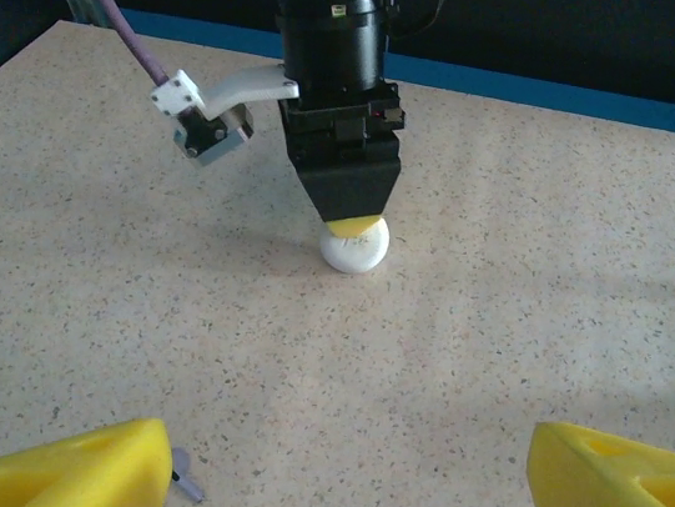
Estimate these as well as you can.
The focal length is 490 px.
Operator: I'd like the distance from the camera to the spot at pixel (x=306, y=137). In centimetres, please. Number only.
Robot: 26.9
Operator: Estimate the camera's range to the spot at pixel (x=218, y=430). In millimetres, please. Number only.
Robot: 282
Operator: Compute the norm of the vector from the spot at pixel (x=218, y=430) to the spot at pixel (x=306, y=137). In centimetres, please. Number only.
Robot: 17.5
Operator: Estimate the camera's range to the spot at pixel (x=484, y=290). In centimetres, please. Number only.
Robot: 34.1
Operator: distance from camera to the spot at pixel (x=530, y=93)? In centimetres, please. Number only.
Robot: 50.0
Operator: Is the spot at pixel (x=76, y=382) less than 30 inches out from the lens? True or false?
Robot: true
